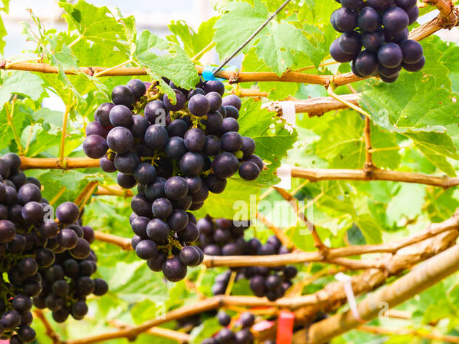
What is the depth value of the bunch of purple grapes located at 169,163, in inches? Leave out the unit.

41.7

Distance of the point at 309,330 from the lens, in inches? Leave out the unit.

70.3

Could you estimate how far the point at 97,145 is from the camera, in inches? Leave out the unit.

41.9

